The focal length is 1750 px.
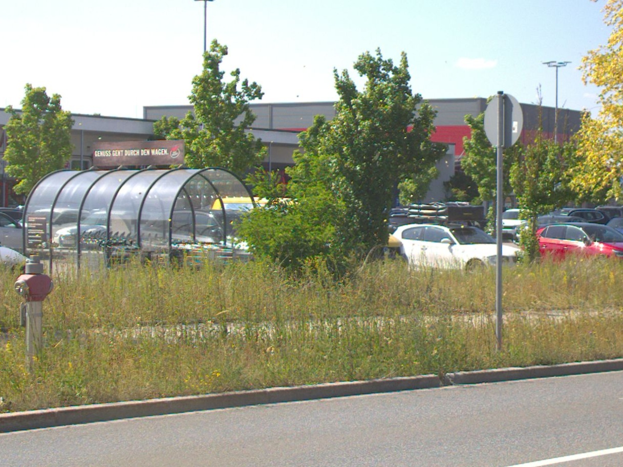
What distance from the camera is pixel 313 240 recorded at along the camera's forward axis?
25.1 m

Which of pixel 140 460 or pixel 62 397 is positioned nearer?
pixel 140 460

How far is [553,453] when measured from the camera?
10.9 metres

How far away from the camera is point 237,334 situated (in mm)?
16835

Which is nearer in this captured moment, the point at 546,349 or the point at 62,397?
the point at 62,397

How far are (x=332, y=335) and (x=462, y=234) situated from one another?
82.4 feet

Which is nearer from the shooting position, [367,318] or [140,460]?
[140,460]

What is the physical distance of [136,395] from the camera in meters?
13.2

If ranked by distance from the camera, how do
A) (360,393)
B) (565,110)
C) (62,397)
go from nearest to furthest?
1. (62,397)
2. (360,393)
3. (565,110)

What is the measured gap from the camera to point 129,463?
34.3 ft

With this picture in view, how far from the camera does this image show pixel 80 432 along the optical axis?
38.6ft

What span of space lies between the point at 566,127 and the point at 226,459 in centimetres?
2878

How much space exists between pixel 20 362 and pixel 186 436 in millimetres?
2309

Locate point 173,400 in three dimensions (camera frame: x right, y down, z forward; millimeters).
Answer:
(-1033, 1240, 13127)

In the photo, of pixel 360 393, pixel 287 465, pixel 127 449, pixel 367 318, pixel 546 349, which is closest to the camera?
pixel 287 465

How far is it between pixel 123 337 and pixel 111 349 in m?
0.54

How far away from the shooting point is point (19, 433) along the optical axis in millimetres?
11785

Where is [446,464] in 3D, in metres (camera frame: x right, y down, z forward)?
(0.79, 1.35, 10.36)

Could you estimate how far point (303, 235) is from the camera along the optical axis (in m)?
24.9

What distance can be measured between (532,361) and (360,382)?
2.76 metres

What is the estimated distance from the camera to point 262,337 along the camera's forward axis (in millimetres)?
16890

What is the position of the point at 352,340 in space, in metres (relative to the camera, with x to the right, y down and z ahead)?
(0.38, 0.97, 16.01)

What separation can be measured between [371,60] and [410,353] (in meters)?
19.4
